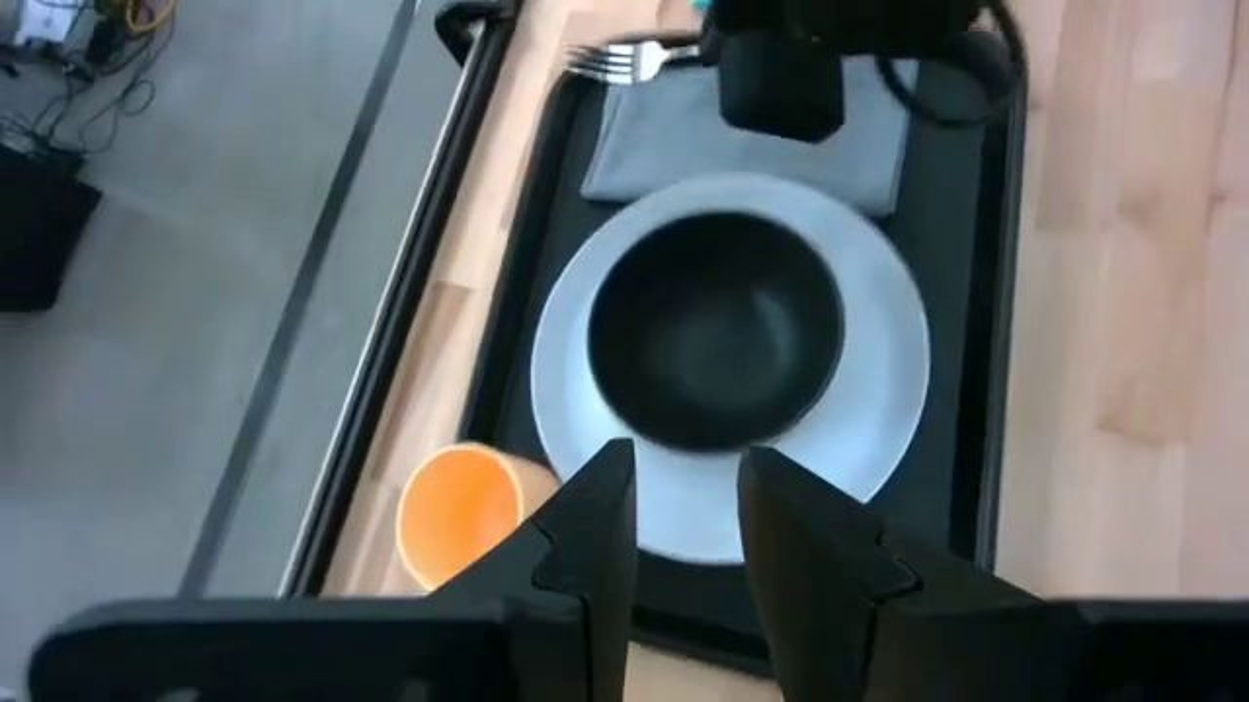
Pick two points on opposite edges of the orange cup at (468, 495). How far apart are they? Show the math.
Real size ≈ 8.7 cm
Opposite edges: (402, 557), (511, 456)
Size in the image = √((511 − 402)² + (557 − 456)²) = 149 px
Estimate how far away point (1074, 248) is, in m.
0.390
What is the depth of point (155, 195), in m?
2.160
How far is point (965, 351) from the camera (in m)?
0.393
